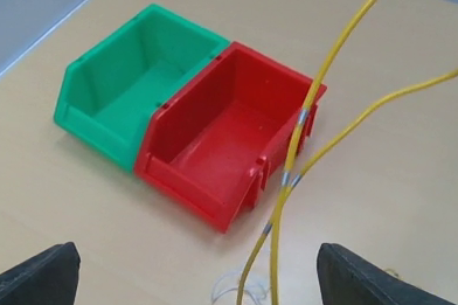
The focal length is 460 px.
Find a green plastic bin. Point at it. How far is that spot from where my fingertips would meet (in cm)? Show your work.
Where the fingertips would meet: at (196, 252), depth ≈ 14.9 cm
Green plastic bin: at (113, 88), depth ≈ 54.8 cm
Ahead = object depth - fingertip depth = 54.8 - 14.9 = 39.9 cm
Right of the fingertips ≈ -11.5 cm
Down from the fingertips ≈ -15.4 cm
Distance = √(ahead² + right² + down²) = √(39.9² + (-11.5)² + (-15.4)²) = 44.3 cm
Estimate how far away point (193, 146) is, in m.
0.52
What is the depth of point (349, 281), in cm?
11.8
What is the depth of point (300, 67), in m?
0.60
